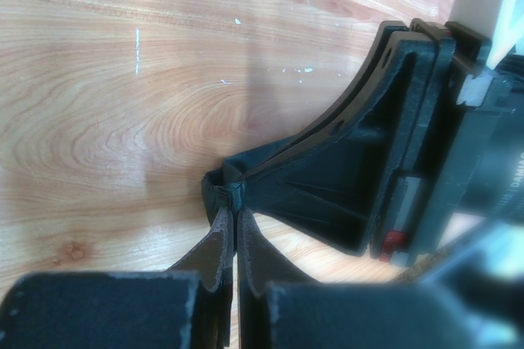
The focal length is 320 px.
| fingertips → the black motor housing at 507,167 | 10.9 cm. |
